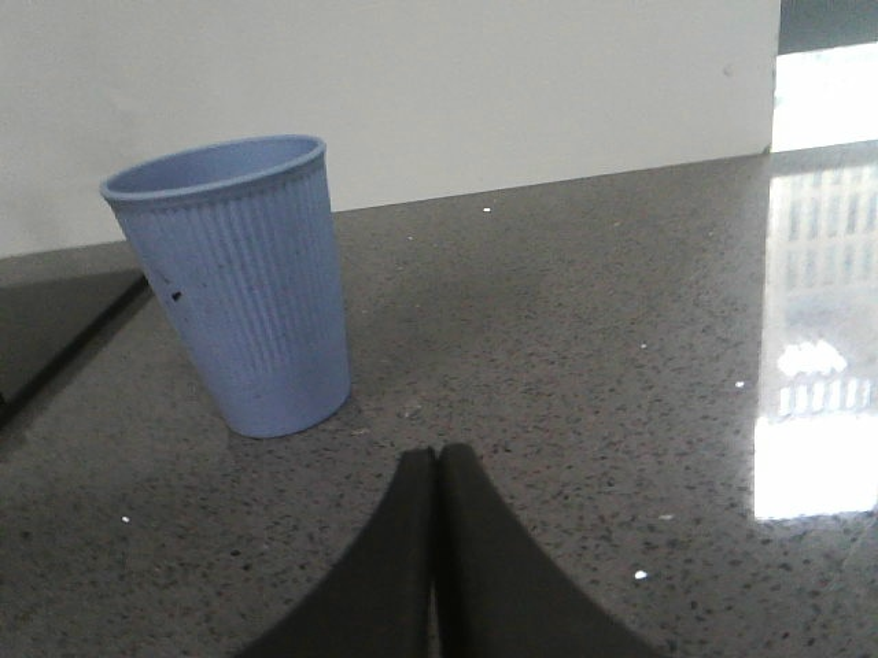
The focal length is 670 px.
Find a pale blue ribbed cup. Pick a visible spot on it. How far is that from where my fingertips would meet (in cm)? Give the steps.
Where the fingertips would meet: pixel (448, 496), depth: about 11.7 cm
Pale blue ribbed cup: pixel (227, 222), depth: about 22.8 cm
Ahead = object depth - fingertip depth = 22.8 - 11.7 = 11.1 cm
Right of the fingertips: about -7.4 cm
Down from the fingertips: about -6.3 cm
Distance = sqrt(ahead^2 + right^2 + down^2) = sqrt(11.1^2 + (-7.4)^2 + (-6.3)^2) = 14.8 cm
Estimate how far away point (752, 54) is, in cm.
49.6
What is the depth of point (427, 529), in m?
0.086
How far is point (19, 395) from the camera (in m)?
0.337
